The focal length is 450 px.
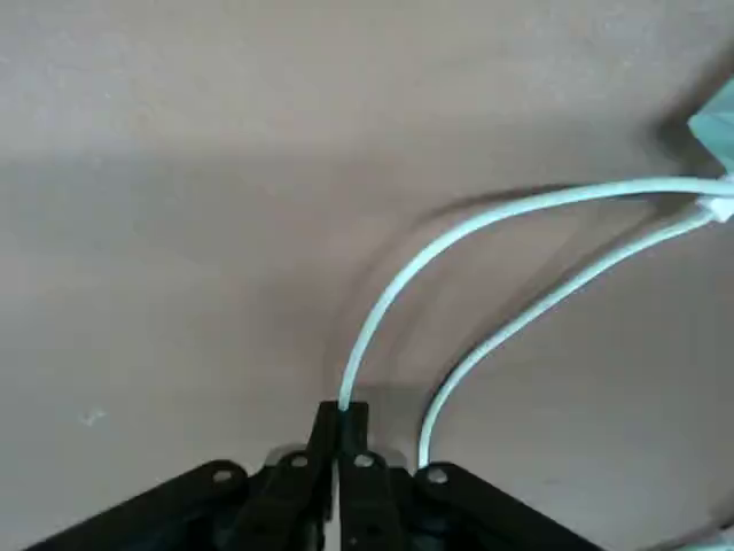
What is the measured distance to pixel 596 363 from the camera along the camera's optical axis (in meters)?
0.158

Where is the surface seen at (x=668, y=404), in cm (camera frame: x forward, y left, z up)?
(16.2, -11.0, -4.5)

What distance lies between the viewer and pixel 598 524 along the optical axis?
18.1 cm

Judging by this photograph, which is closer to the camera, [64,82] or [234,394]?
[64,82]

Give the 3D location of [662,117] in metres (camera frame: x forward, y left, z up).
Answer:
(0.132, -0.088, 0.049)

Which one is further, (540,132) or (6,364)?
(6,364)

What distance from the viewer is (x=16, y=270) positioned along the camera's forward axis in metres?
0.158

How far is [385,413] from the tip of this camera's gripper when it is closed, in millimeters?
20

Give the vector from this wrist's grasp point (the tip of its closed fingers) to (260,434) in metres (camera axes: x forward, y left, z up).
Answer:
(0.019, 0.034, -0.010)

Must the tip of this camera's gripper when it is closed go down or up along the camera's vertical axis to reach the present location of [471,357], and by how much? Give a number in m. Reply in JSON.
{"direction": "up", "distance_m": 0.023}

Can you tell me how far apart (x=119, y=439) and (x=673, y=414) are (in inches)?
8.48

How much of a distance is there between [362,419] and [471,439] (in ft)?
0.189

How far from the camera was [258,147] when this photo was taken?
5.53 inches

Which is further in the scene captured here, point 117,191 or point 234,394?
point 234,394

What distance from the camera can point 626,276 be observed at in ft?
0.485

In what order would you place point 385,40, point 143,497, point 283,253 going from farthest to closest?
point 283,253 → point 385,40 → point 143,497

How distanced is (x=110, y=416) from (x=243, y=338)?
68 mm

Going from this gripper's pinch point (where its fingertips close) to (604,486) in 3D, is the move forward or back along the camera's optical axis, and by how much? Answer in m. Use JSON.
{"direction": "forward", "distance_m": 0.019}

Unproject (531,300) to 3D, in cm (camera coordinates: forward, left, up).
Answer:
(15.2, -5.6, -0.6)

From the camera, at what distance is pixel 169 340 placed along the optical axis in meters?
0.164

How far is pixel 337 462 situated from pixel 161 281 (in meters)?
0.088

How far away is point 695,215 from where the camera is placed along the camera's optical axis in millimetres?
139

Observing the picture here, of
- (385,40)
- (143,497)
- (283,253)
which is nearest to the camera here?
(143,497)

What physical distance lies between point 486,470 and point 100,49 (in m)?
0.198

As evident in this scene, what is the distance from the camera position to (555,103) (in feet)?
0.435

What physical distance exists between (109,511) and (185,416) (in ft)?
0.281

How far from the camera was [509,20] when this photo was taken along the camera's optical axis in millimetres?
126
